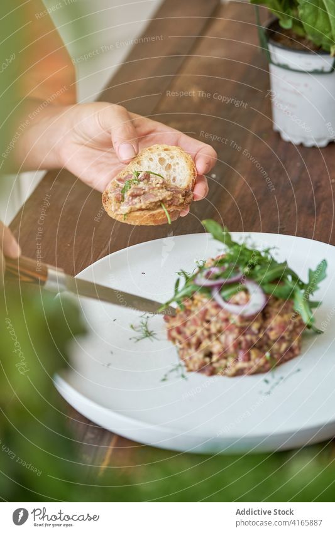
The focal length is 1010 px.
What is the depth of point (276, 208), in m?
1.104
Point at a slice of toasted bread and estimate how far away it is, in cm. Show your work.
Pixel: (164, 167)
Opposite edges: (120, 221), (183, 150)
Size in the image = sqrt((183 - 120)**2 + (221 - 150)**2) = 95 px
True size ~ 9.5 cm
Distance = focal length * true size / size in the image = 1010 * 9.5 / 95 = 101.0 cm
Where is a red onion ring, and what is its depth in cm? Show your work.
Pixel: (247, 307)
Opposite edges: (215, 301), (266, 300)
Size in the image = sqrt((266 - 215)**2 + (301 - 300)**2) = 51 px
True size ~ 4.3 cm
Distance = focal length * true size / size in the image = 1010 * 4.3 / 51 = 85.2 cm
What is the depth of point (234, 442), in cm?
81.5
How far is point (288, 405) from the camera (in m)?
0.828
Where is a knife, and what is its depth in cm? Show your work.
Pixel: (78, 285)
Opposite edges: (6, 264), (175, 313)
Size in the image = sqrt((175 - 6)**2 + (313 - 264)**2) = 176 px
True size ~ 16.4 cm
Distance = focal length * true size / size in the image = 1010 * 16.4 / 176 = 94.1 cm
